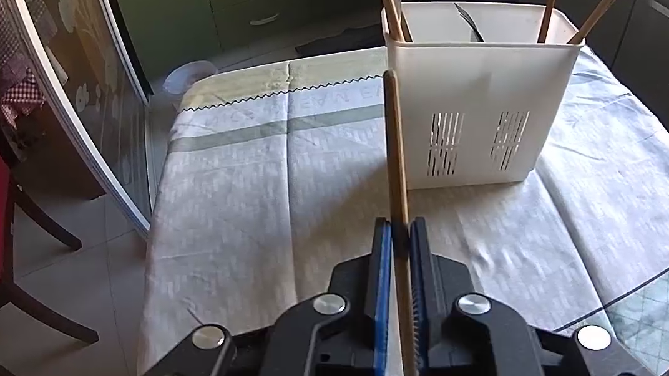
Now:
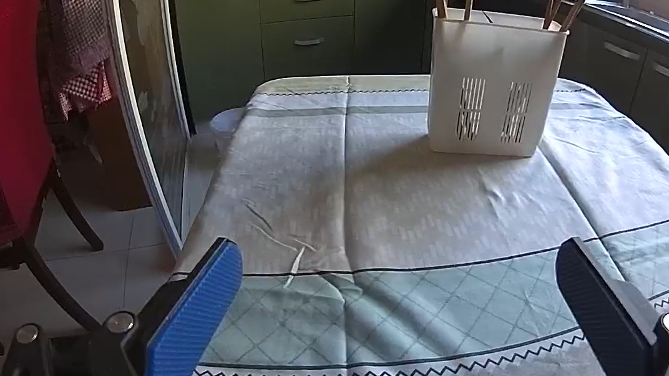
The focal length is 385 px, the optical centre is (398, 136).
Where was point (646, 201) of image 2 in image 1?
[657, 233]
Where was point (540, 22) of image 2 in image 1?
[540, 12]
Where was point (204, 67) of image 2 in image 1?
[149, 25]
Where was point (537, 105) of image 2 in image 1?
[535, 130]
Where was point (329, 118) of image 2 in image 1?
[267, 144]
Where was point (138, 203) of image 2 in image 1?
hidden
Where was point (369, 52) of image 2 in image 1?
out of view
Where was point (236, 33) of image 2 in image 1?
out of view
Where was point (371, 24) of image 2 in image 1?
out of view
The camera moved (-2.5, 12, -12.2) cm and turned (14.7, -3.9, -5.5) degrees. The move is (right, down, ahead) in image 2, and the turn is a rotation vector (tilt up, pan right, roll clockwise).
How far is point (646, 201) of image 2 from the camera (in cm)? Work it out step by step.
Same point in image 1: (657, 233)
Lens distortion: too large to triangulate
Estimated depth ≈ 37.9 cm
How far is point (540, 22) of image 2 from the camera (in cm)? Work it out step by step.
Same point in image 1: (540, 12)
Lens distortion: too large to triangulate
Estimated depth ≈ 41.7 cm
